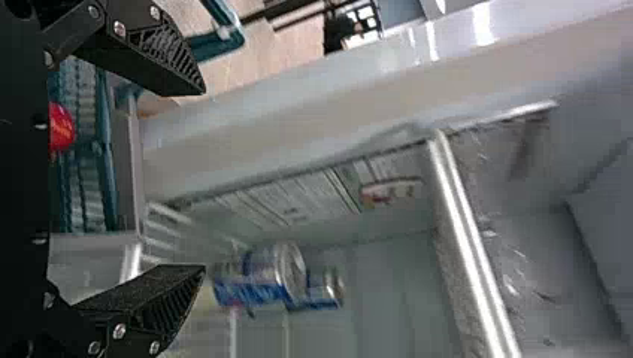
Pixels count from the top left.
[request] Estimate the true distance between the spot at <521, 75> and the spot at <414, 197>.
[reply] Roughly 19.5 centimetres
[request] Please give distance of the spot at <157, 87> from the spot at <51, 57>.
[reply] Roughly 6.0 centimetres
[request] What's the camera depth reading for the spot at <330, 176>?
[reply] Roughly 33.9 centimetres
[request] Which is closer to the camera if you compare the spot at <51, 57> and the spot at <414, 197>?
[reply] The spot at <51, 57>
[request] How far off is the spot at <39, 137> from whoever took this picture?
[reply] Roughly 8.2 centimetres
[request] What's the front-to-back distance from the spot at <157, 87> to the spot at <521, 75>, relative to the camera?
[reply] Roughly 7.7 centimetres
[request] How far does the spot at <39, 137> sit from the spot at <270, 223>?
[reply] Roughly 36.9 centimetres
